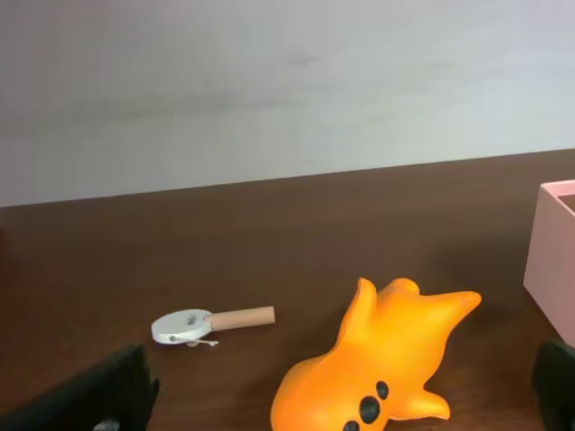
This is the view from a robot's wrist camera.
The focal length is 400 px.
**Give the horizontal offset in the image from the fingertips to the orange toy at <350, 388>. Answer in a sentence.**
Measured sideways from the fingers, the position of the orange toy at <350, 388> is 0.2 centimetres right.

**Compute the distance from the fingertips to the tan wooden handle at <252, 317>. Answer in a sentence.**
Right now, the tan wooden handle at <252, 317> is 26.3 centimetres from the gripper tips.

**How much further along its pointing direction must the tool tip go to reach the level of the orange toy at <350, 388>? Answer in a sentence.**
The fingertips would come level with the orange toy at <350, 388> after a forward move of 8.2 centimetres.

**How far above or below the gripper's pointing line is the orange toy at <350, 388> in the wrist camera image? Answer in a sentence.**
The up/down offset of the orange toy at <350, 388> from the tool axis, in the gripper's frame, is 10.2 centimetres down.

